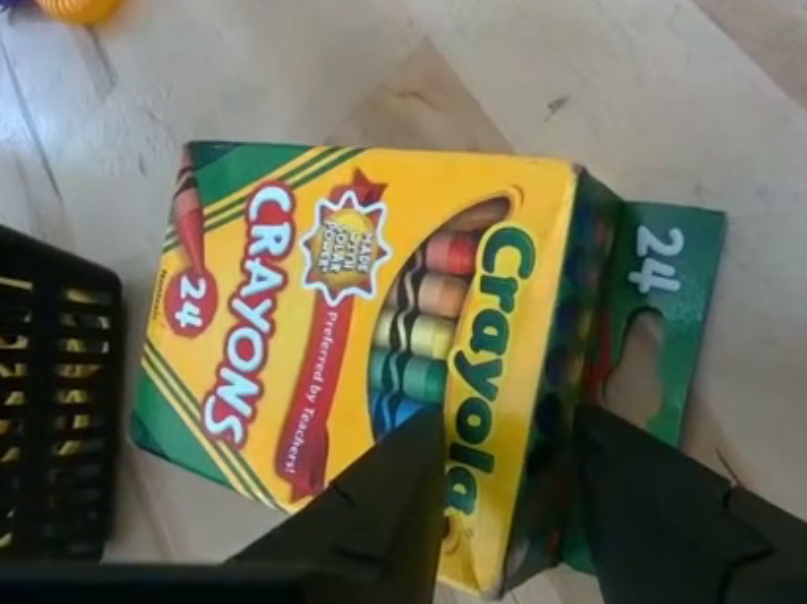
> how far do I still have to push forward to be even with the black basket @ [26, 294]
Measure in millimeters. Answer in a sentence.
The along-axis distance from the fingertips to the black basket @ [26, 294] works out to 62 mm.
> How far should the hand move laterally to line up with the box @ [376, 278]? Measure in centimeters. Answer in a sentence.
In the left-right direction, the box @ [376, 278] is displaced from the claw by 2.4 cm left.
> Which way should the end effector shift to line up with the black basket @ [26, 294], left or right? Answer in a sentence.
The black basket @ [26, 294] lies to the gripper's left.
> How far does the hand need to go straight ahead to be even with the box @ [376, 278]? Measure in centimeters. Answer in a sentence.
Looking down the gripper's axis, the fingertips are behind the box @ [376, 278] by 1.2 cm.
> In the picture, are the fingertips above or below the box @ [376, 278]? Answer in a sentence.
In the picture, the fingertips are below the box @ [376, 278].
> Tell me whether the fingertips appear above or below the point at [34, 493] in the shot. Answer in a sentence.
The fingertips appear above the point at [34, 493] in the shot.
